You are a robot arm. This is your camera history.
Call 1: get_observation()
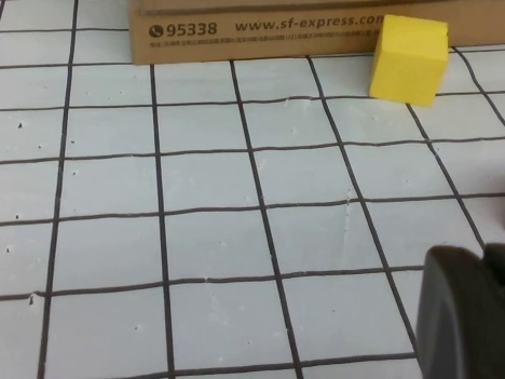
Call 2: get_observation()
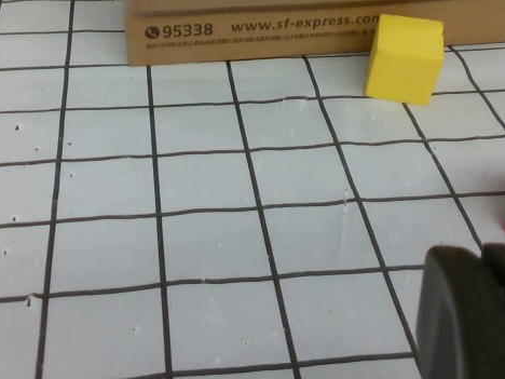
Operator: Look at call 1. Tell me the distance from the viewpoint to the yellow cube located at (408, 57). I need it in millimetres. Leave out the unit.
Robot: 354
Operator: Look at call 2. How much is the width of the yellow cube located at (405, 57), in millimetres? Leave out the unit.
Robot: 38
